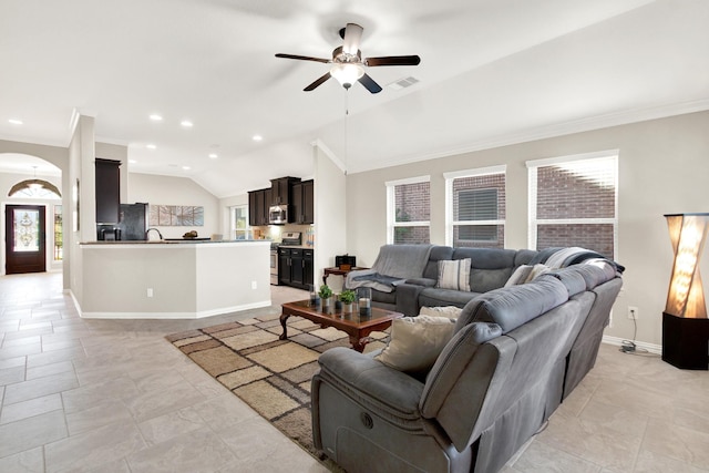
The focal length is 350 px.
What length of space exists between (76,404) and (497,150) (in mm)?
5237

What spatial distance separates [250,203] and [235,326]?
584cm

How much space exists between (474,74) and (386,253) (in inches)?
111

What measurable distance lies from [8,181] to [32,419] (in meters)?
10.6

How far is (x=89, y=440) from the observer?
2123 millimetres

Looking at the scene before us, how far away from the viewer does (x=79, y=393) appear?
8.89 feet

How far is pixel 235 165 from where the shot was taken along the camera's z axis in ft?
29.6

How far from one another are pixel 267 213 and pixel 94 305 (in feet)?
15.4

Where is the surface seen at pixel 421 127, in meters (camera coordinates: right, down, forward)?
(0.98, -1.59, 5.17)

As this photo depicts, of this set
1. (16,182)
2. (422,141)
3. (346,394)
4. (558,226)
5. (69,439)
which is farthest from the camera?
(16,182)

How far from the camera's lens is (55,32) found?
307 centimetres

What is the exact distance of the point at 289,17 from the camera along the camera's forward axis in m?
2.84

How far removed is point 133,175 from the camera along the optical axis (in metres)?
9.84

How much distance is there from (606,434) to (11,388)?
14.3ft

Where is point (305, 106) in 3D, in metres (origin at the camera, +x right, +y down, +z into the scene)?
(-0.70, -1.84, 5.02)

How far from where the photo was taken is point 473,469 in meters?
1.48

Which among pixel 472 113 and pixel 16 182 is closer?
pixel 472 113

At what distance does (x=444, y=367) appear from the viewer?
132 cm

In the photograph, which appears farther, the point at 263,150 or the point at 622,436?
the point at 263,150

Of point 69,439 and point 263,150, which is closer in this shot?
point 69,439

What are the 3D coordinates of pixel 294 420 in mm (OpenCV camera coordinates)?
(-397, 1209, 2318)

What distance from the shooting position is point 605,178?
4090 mm

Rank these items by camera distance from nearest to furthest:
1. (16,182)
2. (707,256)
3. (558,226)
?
(707,256)
(558,226)
(16,182)
